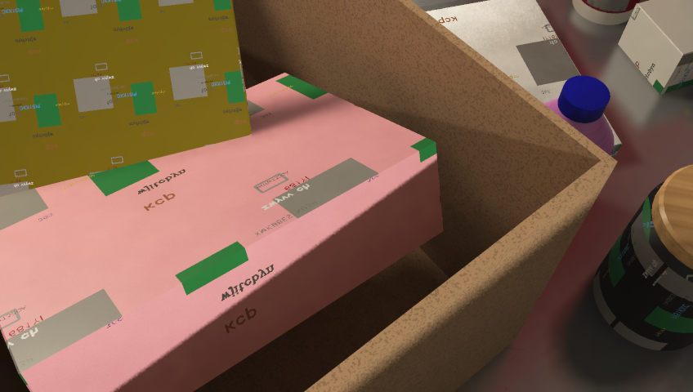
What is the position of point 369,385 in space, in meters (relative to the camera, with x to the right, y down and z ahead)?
(0.010, 0.079, 0.271)

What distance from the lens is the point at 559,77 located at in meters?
0.591

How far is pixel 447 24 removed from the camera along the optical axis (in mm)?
631

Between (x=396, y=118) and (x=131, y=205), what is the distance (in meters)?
0.180

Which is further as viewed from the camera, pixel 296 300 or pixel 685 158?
pixel 685 158

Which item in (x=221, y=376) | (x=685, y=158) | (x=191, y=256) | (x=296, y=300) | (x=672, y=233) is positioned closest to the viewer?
(x=191, y=256)

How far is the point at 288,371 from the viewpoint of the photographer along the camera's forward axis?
459mm

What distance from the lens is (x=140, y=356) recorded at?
277 mm

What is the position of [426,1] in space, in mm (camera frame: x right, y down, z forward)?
(84, -204, 675)

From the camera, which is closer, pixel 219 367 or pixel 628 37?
pixel 219 367

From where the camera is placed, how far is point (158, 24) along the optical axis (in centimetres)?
36.6

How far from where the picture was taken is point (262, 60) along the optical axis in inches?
22.38

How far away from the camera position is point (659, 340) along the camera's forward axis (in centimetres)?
44.8

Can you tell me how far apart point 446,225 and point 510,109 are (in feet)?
0.475

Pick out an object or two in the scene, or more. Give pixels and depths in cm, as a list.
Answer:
- box [209, 245]: 29.5 cm

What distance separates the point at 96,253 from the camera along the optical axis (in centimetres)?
30.3

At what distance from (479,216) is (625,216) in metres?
0.190

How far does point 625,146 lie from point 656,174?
1.41 inches
